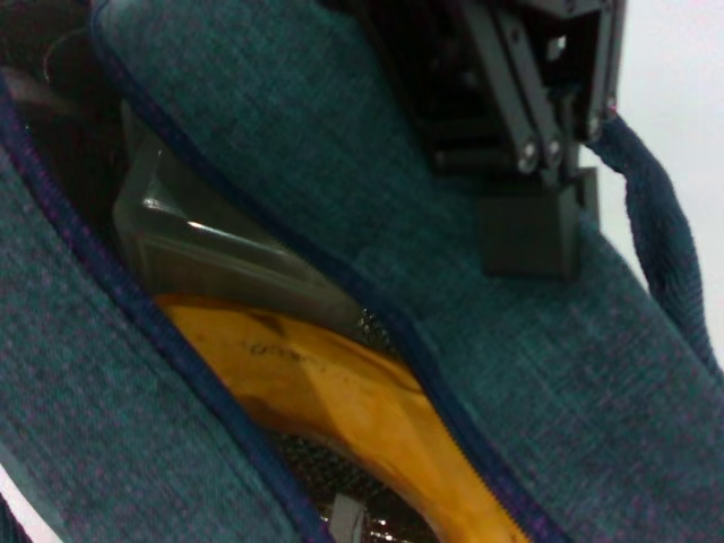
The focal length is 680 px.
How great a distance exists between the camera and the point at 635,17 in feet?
1.399

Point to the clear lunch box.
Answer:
(214,255)

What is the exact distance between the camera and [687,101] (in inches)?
16.62

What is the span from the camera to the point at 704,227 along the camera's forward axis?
40.1 centimetres

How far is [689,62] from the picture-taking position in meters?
0.429

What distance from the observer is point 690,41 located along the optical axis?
1.422 ft

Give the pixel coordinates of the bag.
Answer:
[283,137]
